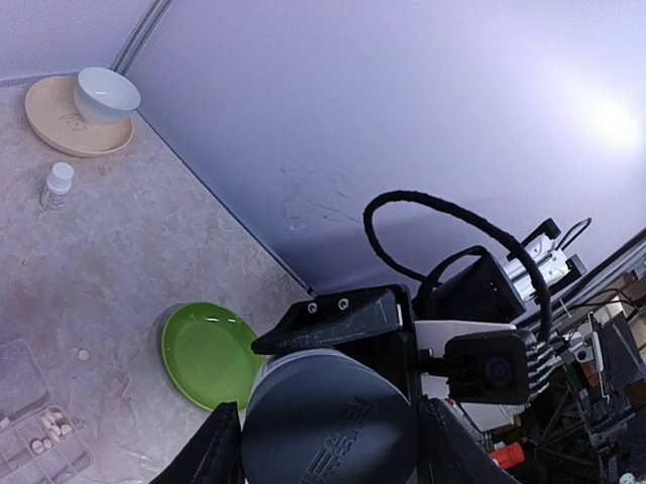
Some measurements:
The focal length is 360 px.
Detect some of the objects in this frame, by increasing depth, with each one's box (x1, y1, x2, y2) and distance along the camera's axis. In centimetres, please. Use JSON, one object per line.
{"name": "white pill bottle", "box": [40, 162, 74, 211], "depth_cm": 33.5}
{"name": "green plate", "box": [162, 302, 264, 411], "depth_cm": 41.0}
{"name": "beige plate", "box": [25, 77, 133, 157], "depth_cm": 42.1}
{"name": "white bowl", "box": [74, 68, 140, 125], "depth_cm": 47.2}

